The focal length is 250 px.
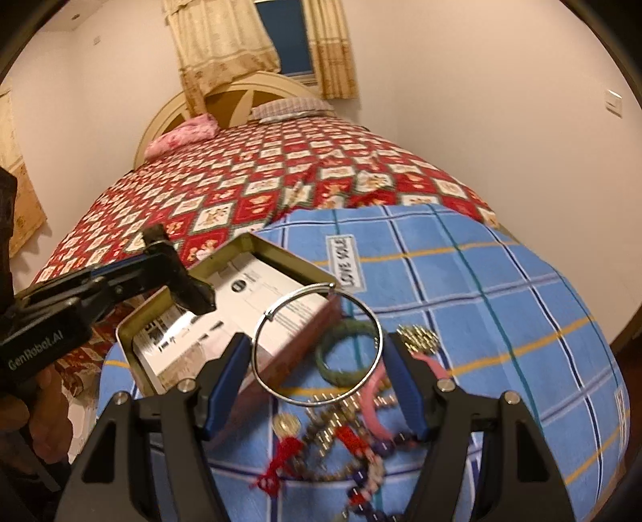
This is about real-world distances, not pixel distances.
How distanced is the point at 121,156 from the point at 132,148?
16.1 centimetres

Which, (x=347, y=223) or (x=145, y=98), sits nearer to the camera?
(x=347, y=223)

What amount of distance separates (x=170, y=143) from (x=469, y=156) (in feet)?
6.823

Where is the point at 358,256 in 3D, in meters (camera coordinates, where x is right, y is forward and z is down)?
(0.057, 0.304, -0.022)

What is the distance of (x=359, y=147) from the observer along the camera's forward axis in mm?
730

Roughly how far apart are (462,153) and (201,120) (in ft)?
6.415

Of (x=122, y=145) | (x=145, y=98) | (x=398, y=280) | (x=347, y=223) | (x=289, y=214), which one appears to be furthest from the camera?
(x=122, y=145)

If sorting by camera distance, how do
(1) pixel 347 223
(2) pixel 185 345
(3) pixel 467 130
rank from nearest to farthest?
(2) pixel 185 345 → (1) pixel 347 223 → (3) pixel 467 130

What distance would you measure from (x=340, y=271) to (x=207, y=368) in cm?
22.5

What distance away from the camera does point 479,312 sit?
0.708 ft

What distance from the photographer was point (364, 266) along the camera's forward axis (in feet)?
0.956

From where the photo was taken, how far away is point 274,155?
788 mm

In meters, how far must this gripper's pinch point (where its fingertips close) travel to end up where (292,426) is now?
0.098

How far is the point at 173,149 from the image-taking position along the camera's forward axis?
1423 millimetres

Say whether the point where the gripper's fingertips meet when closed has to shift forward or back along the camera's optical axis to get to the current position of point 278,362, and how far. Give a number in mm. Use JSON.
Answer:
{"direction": "forward", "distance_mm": 50}

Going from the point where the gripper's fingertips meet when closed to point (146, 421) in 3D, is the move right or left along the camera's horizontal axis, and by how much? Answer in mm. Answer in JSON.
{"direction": "left", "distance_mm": 56}

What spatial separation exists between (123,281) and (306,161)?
2.190 feet

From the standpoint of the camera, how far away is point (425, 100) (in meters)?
1.417

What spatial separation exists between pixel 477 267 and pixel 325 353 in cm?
21.3

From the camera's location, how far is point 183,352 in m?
0.223

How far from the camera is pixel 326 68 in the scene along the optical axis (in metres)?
1.532

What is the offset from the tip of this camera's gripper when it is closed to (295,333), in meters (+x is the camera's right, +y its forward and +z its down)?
(-0.014, 0.055, 0.009)

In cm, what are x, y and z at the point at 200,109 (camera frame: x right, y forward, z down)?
(-96.5, 159.0, -140.5)

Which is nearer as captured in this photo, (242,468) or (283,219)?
(242,468)

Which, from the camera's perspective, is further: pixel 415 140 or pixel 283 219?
pixel 415 140

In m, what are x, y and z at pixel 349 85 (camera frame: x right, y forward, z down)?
(0.318, 1.665, -1.651)

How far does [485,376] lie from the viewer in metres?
0.168
